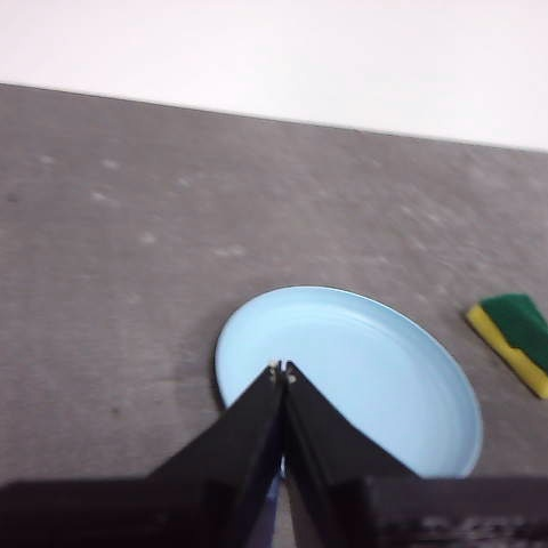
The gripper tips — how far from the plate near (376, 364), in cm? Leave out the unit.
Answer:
31.8
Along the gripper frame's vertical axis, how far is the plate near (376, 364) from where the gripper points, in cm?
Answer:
down 15.2
